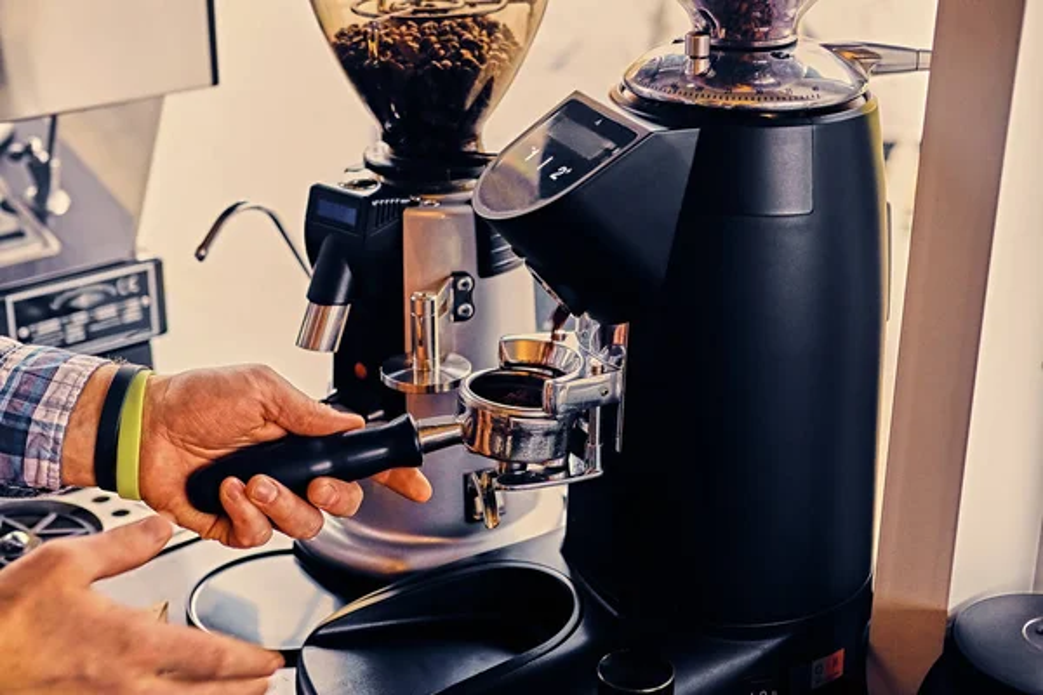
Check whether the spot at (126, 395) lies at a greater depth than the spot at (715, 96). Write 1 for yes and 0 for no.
1
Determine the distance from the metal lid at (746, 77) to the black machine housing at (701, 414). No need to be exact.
0.2m
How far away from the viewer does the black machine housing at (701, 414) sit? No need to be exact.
1.2m
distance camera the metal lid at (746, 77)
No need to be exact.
1.2m
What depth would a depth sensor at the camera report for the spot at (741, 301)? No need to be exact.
1.2m
